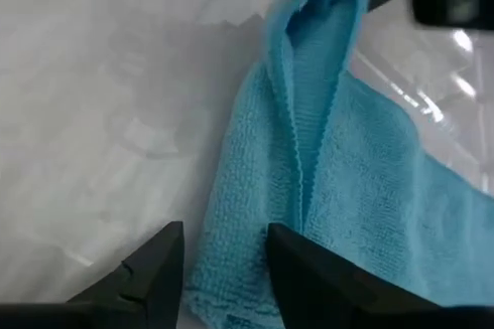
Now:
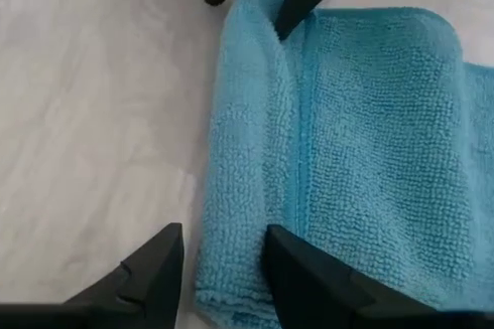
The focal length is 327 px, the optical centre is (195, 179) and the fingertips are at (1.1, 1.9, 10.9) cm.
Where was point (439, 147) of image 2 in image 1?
[393, 212]
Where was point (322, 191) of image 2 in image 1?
[311, 222]
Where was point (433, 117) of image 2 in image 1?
[393, 187]
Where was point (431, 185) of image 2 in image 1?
[383, 241]
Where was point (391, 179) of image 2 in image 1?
[358, 227]
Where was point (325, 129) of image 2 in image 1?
[319, 168]
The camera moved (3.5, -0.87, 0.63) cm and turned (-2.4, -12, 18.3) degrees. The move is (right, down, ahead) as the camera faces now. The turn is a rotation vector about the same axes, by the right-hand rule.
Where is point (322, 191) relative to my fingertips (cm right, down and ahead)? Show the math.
Match in image 1: (311, 222)
Lens distortion: small
With the camera's turn undone = (311, 222) rotated by (2.4, 12, -18.3) degrees = (401, 158)
Shift in x = 401 - 322 = 79 px
Pixels from centre = 401 - 195 = 206 px
Depth = (focal length * move right - pixels from centre * move ahead) / shift = (327 * 3.5 - 206 * 0.63) / 79 = (1144.5 - 129.78) / 79 = 1014.72 / 79 = 12.8 cm
Right of the camera = (x - centre x) * depth / focal length = (322 - 195) * 12.8 / 327 = 5.0 cm
Down from the camera = (y - centre y) * depth / focal length = (191 - 179) * 12.8 / 327 = 0.5 cm
From the fingertips = (right, down, depth) - fingertips = (5.0, 0.5, 12.8) - (1.1, 1.9, 10.9) = (3.9, -1.4, 1.9) cm
Would the fingertips close on that exact spot? no
